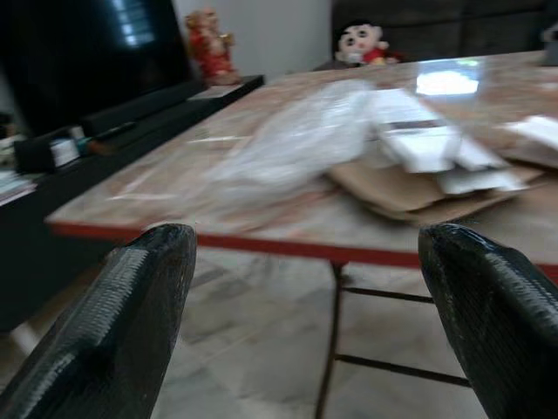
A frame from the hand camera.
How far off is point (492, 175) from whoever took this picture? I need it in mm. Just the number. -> 297
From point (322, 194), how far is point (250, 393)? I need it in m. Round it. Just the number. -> 0.80
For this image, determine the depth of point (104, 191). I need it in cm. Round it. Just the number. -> 45
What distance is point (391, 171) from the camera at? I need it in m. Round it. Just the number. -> 0.32
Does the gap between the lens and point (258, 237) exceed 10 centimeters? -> Yes
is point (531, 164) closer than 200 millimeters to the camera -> No
